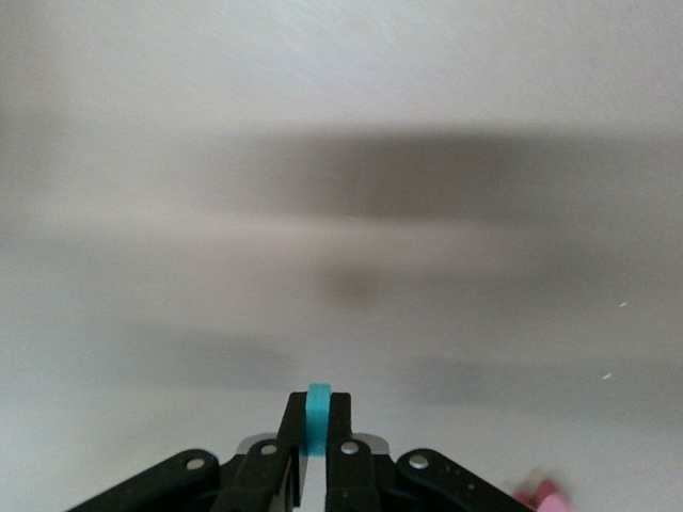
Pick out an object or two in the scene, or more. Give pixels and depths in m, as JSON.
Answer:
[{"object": "thin teal letter", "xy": [315, 412], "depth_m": 0.143}]

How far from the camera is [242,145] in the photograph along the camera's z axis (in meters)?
0.151

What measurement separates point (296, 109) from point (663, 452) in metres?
0.224

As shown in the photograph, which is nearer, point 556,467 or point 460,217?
point 460,217

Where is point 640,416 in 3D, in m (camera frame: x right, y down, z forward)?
(0.134, 0.070, 0.185)

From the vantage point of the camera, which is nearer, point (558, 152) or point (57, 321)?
point (558, 152)

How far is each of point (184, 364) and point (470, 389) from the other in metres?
0.132

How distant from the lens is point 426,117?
0.467 ft

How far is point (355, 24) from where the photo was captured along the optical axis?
0.133 m

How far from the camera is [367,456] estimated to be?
11.5 centimetres

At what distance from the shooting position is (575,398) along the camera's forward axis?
18.4 centimetres

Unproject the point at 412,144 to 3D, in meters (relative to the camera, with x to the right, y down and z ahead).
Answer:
(0.024, -0.041, 0.146)

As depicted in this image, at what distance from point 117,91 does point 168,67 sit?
21mm

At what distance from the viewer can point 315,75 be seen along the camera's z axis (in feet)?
0.457

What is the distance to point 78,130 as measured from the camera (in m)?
0.153

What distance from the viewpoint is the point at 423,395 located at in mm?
189

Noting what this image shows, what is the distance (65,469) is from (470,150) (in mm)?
263
